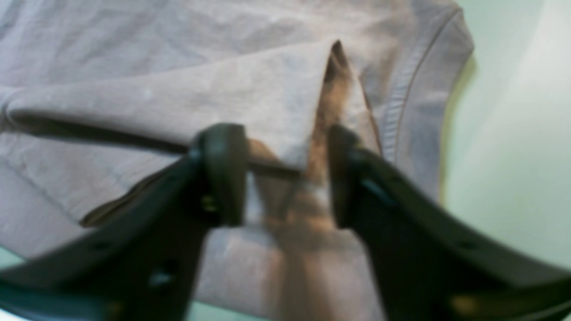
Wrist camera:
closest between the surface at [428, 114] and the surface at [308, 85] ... The surface at [308, 85]
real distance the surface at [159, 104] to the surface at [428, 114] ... 13.8 centimetres
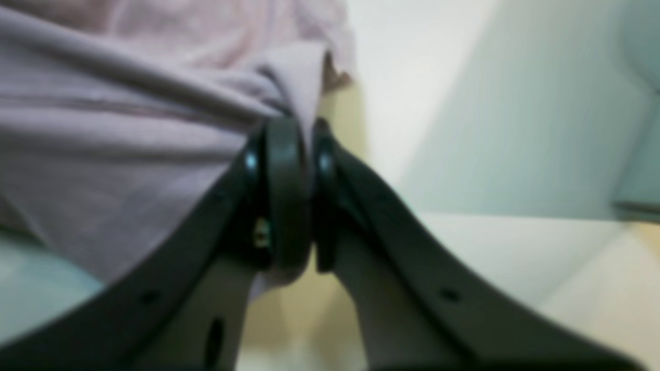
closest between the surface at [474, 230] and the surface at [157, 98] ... The surface at [157, 98]
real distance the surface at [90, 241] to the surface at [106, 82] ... 6.7 centimetres
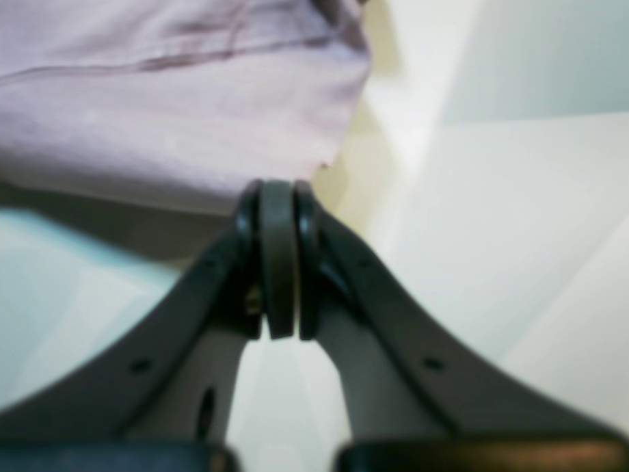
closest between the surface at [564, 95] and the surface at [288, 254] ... The surface at [288, 254]
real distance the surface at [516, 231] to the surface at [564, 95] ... 9.3 centimetres
